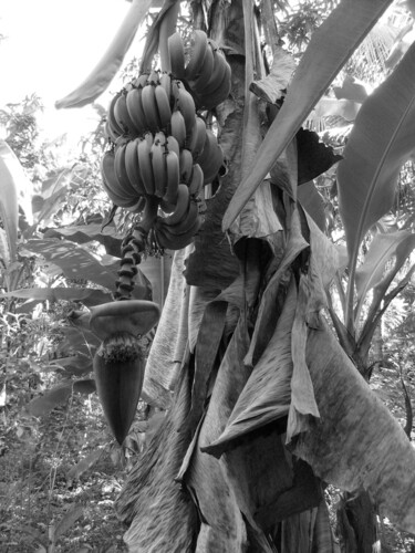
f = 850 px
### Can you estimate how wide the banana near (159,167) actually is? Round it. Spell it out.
three centimetres

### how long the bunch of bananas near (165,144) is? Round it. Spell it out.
fifty-nine centimetres

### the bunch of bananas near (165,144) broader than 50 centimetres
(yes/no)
no

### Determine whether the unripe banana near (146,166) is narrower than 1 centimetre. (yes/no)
no

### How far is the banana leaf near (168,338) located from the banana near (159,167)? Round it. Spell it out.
sixty-two centimetres

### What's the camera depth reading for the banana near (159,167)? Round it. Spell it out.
two hundred nineteen centimetres

